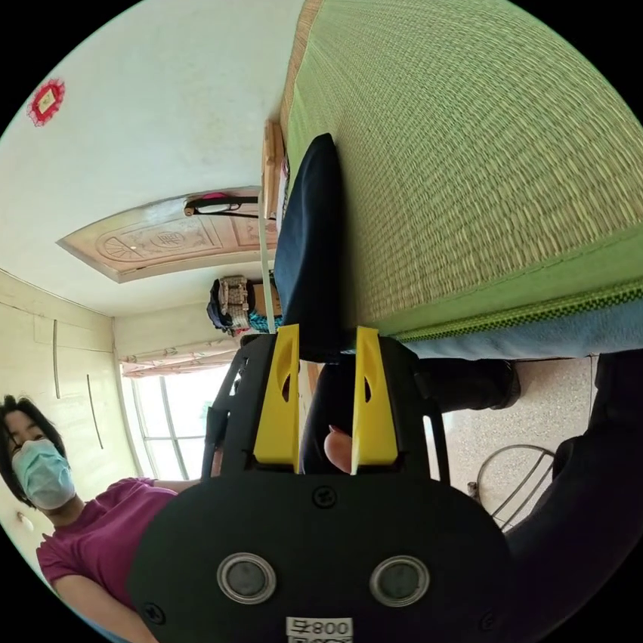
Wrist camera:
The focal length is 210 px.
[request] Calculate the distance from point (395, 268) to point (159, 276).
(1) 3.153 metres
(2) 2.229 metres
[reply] (1)
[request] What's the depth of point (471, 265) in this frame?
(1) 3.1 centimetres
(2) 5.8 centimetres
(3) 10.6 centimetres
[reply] (3)
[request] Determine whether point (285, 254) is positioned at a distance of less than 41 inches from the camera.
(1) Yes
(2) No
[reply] (1)
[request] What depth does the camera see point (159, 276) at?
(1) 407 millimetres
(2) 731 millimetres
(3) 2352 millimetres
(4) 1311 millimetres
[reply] (3)
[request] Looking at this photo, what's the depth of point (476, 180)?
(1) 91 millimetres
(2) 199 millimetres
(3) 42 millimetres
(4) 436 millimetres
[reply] (1)
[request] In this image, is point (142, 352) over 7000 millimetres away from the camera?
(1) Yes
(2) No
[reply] (2)
